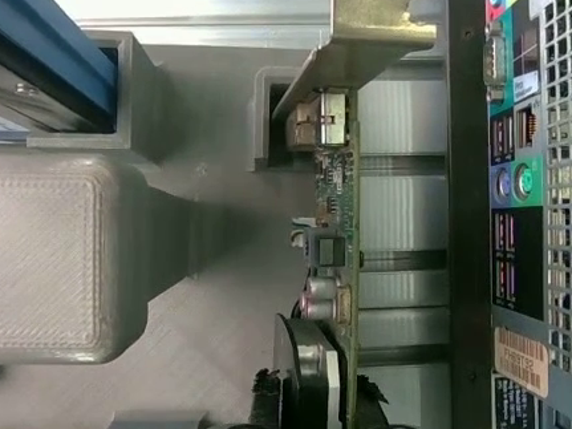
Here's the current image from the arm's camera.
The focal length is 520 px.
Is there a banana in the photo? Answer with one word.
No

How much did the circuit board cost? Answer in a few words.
Can't tell from the photo.

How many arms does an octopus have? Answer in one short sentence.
An octopus has eight arms.

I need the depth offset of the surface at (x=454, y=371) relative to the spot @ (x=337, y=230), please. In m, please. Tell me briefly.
Around 0.054m, I think.

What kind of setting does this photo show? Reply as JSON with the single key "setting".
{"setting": "a grey work surface with computer hardware on it"}

